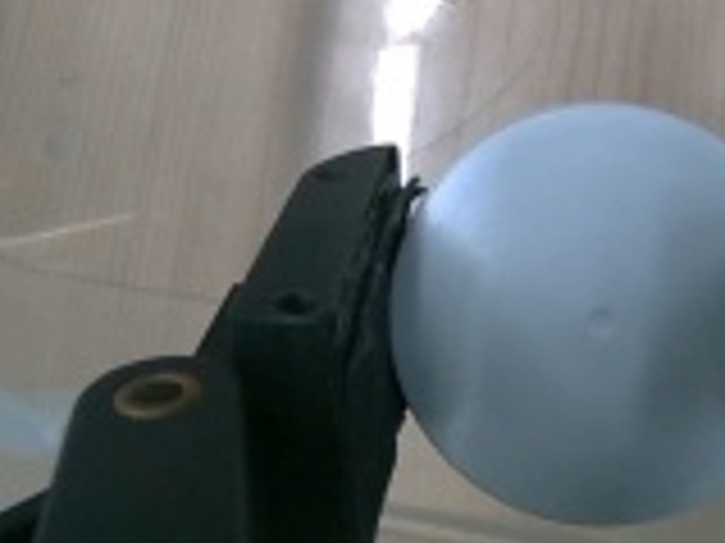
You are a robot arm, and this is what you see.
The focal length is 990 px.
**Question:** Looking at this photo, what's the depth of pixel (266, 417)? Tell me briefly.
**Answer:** 3.0 in, roughly.

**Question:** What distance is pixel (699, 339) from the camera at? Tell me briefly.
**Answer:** Its depth is about 3.3 in.

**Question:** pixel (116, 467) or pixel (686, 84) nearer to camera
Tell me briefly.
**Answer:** Closer: pixel (116, 467)

